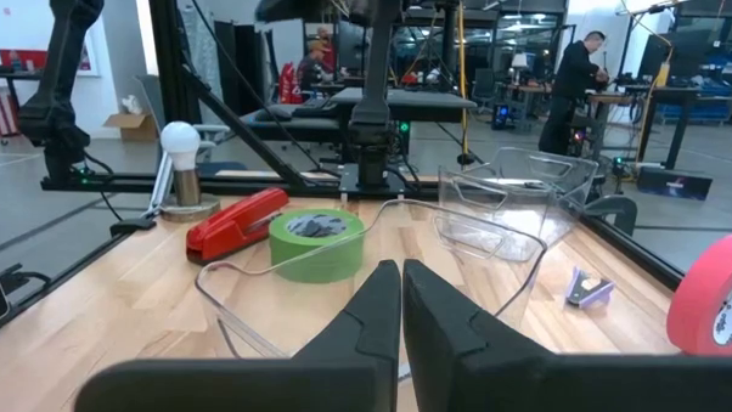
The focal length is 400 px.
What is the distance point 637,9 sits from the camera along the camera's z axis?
15.365 feet

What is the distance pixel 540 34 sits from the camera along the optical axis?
5079 mm

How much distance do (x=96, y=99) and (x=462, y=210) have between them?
19.249 feet

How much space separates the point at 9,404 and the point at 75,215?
10.454ft

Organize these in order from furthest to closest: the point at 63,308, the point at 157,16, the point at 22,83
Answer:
the point at 22,83, the point at 157,16, the point at 63,308

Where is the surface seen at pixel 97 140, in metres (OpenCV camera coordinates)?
(-3.432, -0.840, 5.012)

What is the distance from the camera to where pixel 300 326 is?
1.286 feet

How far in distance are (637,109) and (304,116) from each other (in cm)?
468.1

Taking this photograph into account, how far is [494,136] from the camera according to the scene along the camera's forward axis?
5337 millimetres

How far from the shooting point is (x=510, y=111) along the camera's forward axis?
211.96 inches

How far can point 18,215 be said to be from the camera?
2842mm

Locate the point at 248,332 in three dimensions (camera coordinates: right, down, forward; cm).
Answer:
(-11.3, 12.2, 37.8)

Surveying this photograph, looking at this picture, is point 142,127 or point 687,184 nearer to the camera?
point 687,184

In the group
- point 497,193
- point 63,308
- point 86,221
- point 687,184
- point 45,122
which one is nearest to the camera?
point 63,308

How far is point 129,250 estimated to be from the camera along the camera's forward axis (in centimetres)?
53.4

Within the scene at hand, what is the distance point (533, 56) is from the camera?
203.20 inches

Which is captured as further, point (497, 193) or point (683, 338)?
point (497, 193)

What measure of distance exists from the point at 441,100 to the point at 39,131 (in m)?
1.028

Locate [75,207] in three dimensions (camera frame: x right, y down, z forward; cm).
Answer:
(-224.7, 1.0, 302.6)

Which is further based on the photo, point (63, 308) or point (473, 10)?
point (473, 10)

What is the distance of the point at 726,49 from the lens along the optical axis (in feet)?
15.850

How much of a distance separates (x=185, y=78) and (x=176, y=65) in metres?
0.025

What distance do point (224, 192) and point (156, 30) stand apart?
298 mm
